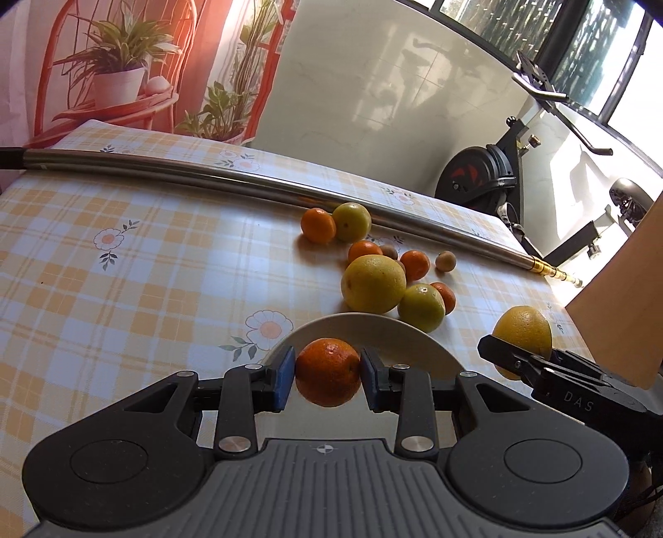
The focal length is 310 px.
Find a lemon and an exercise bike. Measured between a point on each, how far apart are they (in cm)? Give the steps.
Lemon: at (373, 284), depth ≈ 25.7 cm
Exercise bike: at (482, 180), depth ≈ 117.1 cm
Difference across the image ≈ 77.0 cm
Depth difference = 117.1 - 25.7 = 91.4 cm
Total distance = √(difference across the image² + depth difference²) = √(77.0² + 91.4²) = 119.5 cm
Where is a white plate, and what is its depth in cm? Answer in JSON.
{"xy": [399, 342], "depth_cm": 25.6}
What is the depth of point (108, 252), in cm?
22.9
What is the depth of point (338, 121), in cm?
131.6
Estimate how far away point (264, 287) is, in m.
0.27
